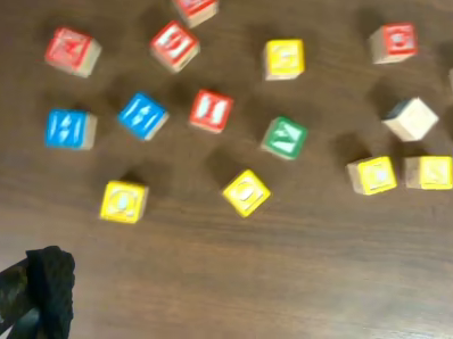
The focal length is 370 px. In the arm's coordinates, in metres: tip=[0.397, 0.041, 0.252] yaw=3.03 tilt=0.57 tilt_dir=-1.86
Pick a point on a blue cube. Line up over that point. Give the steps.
Blue cube: pixel (143, 116)
Going straight down, the gripper lands at: (221, 199)
Gap right in the picture ≈ -0.070 m
Gap up in the picture ≈ 0.073 m
Picture right, in the arm's axes = (cos(yaw), sin(yaw)) = (cos(3.03), sin(3.03)) = (-0.994, 0.111)
Picture up, in the arm's axes = (-sin(yaw), cos(yaw)) = (-0.111, -0.994)
Move = gap right × picture right + gap up × picture up = -0.070 × (-0.994, 0.111) + 0.073 × (-0.111, -0.994) = (0.061, -0.080) m
Target = tip + move = (0.397, 0.041) + (0.061, -0.080) = (0.458, -0.039) m
Length of the move = √(0.061² + (-0.080)²) = 0.101 m
Lined up to begin with (within 0.02 m)? 0.101 ≥ 0.02, so no
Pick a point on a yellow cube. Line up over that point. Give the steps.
Yellow cube: pixel (247, 192)
Going straight down, the gripper lands at: (221, 199)
Gap right in the picture ≈ 0.021 m
Gap up in the picture ≈ 0.007 m
Picture right, in the arm's axes = (cos(yaw), sin(yaw)) = (cos(3.03), sin(3.03)) = (-0.994, 0.111)
Picture up, in the arm's axes = (-sin(yaw), cos(yaw)) = (-0.111, -0.994)
Move = gap right × picture right + gap up × picture up = 0.021 × (-0.994, 0.111) + 0.007 × (-0.111, -0.994) = (-0.022, -0.005) m
Target = tip + move = (0.397, 0.041) + (-0.022, -0.005) = (0.375, 0.036) m
Length of the move = √((-0.022)² + (-0.005)²) = 0.023 m
Lined up to begin with (within 0.02 m)? 0.023 ≥ 0.02, so no
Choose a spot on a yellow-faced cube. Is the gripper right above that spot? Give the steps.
Yellow-faced cube: pixel (285, 50)
Going straight down, the gripper lands at: (221, 199)
Gap right in the picture ≈ 0.054 m
Gap up in the picture ≈ 0.138 m
Picture right, in the arm's axes = (cos(yaw), sin(yaw)) = (cos(3.03), sin(3.03)) = (-0.994, 0.111)
Picture up, in the arm's axes = (-sin(yaw), cos(yaw)) = (-0.111, -0.994)
Move = gap right × picture right + gap up × picture up = 0.054 × (-0.994, 0.111) + 0.138 × (-0.111, -0.994) = (-0.069, -0.131) m
Target = tip + move = (0.397, 0.041) + (-0.069, -0.131) = (0.328, -0.090) m
Length of the move = √((-0.069)² + (-0.131)²) = 0.148 m
Lined up (within 0.02 m)? 0.148 ≥ 0.02, so no
